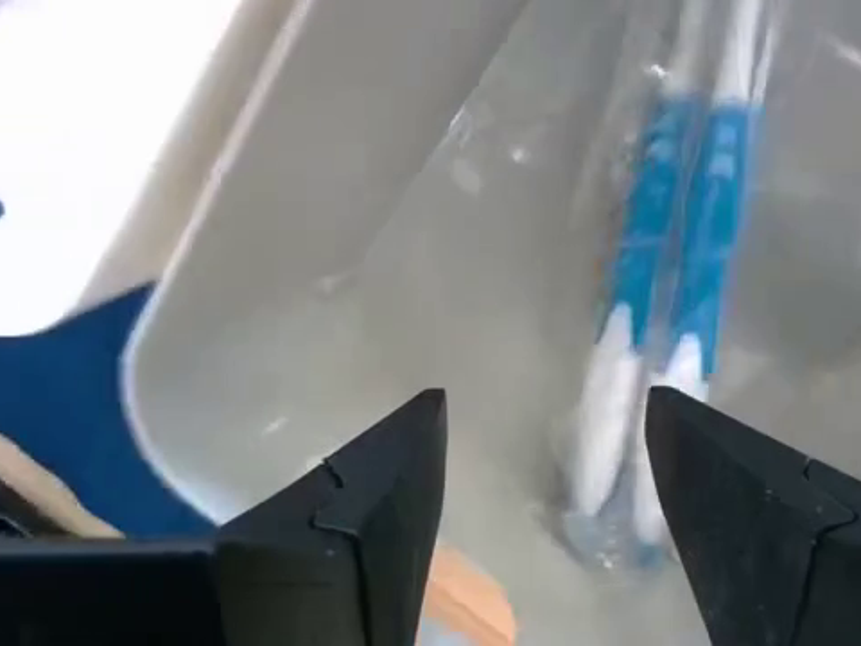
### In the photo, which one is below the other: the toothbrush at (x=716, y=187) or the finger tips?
The finger tips appear below the toothbrush at (x=716, y=187) in the photo.

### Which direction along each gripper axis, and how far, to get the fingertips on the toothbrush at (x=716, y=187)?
Go 3.7 centimetres right, 3.7 centimetres up and 3.7 centimetres forward.

